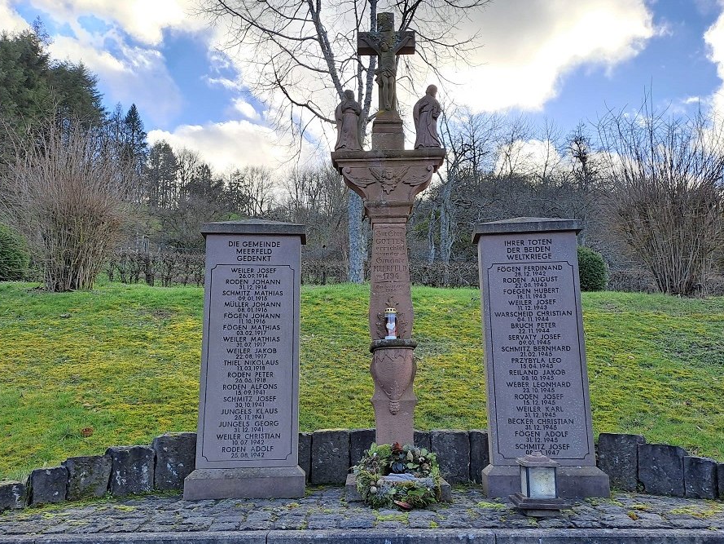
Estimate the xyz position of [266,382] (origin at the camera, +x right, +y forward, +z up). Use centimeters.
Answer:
(-107, 570, -125)

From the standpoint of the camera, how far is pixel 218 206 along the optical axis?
37106 mm

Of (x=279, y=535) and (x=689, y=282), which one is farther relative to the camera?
(x=689, y=282)

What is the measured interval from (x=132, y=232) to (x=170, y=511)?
40.5ft

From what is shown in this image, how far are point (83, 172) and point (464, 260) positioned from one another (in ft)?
76.3

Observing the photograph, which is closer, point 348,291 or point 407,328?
point 407,328

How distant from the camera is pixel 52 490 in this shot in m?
4.99

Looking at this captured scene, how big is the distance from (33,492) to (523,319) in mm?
5329

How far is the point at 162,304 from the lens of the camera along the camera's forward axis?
12.3 metres

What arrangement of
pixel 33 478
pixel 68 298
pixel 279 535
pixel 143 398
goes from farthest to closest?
pixel 68 298
pixel 143 398
pixel 33 478
pixel 279 535

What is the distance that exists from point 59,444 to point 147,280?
35.7 feet

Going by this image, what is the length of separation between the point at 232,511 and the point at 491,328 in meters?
3.31

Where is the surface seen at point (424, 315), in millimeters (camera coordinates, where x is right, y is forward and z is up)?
(1509, 12103, -1036)

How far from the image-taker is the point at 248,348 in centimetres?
577

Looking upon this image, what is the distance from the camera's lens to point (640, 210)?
14.5 metres

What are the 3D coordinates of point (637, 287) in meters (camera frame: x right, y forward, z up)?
(9.94, 18.08, -0.56)

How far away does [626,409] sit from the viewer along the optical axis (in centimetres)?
746

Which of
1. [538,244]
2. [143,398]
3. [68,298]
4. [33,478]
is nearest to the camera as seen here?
[33,478]

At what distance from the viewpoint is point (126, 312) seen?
1159cm

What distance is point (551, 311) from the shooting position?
5.80 m

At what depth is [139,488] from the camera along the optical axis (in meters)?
5.37

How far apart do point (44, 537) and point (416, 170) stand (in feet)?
16.5

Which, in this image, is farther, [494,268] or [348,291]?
[348,291]
